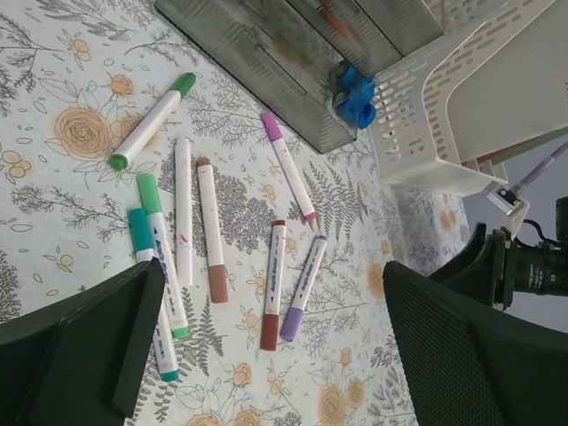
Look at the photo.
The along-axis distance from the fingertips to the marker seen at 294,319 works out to 7.4 centimeters.
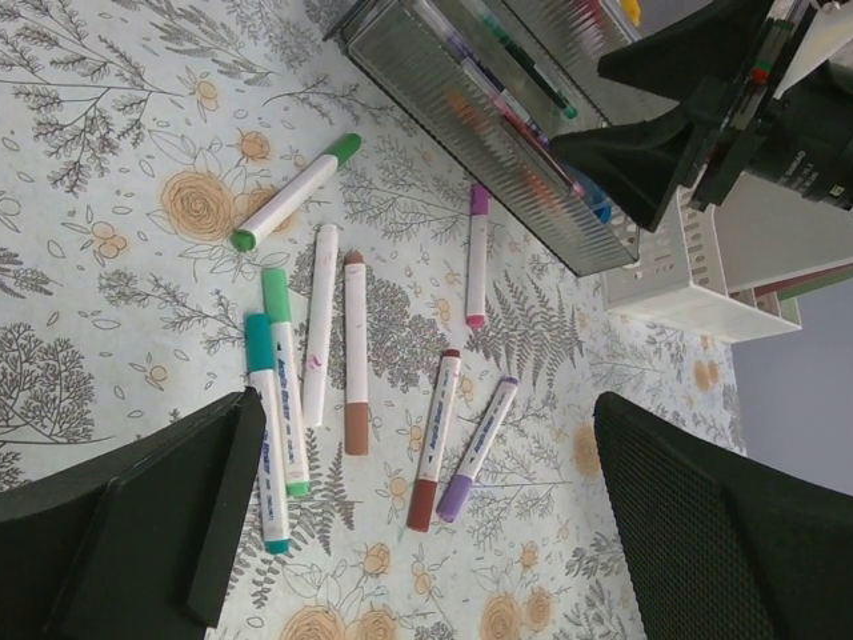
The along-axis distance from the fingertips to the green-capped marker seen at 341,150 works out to 24.5 centimeters.
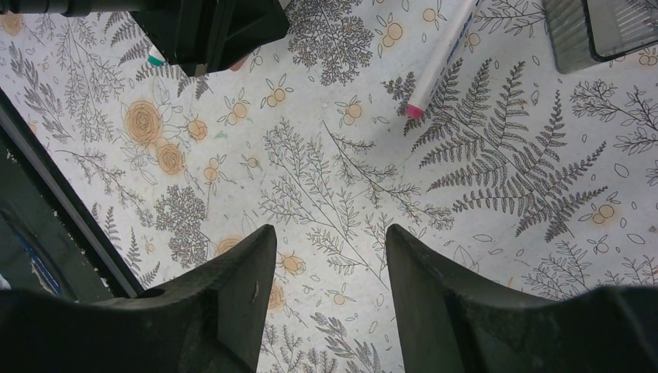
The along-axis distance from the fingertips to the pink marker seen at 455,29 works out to 13.1 centimeters.
